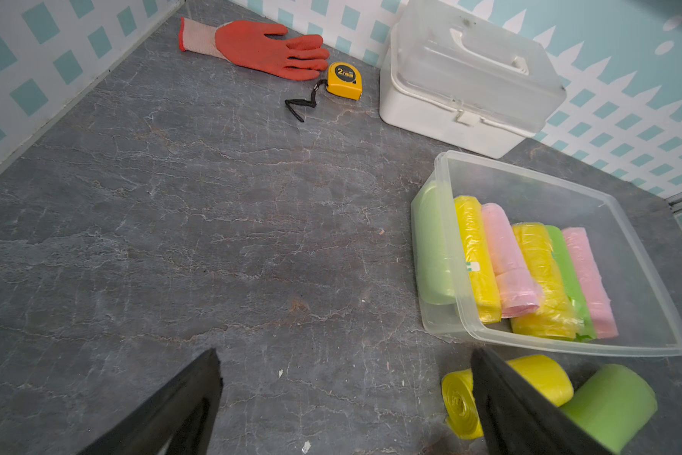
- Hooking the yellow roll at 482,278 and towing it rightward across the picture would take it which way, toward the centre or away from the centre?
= away from the centre
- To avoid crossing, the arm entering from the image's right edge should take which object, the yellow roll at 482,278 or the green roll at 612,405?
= the green roll
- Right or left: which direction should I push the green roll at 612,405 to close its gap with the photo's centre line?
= left
